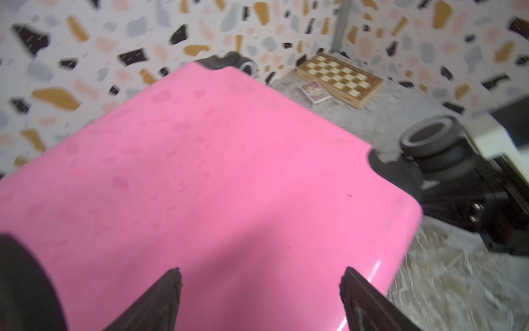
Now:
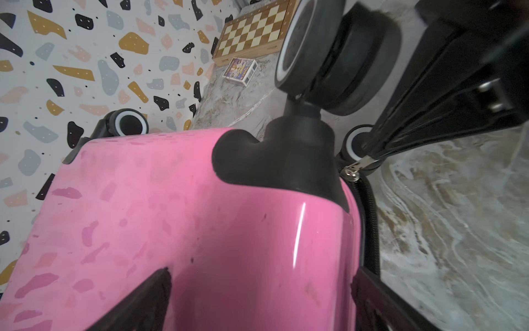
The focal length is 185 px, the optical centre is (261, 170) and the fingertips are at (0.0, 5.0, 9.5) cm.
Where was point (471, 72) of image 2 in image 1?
[476, 198]
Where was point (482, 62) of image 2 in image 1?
[484, 196]
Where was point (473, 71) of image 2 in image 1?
[477, 198]
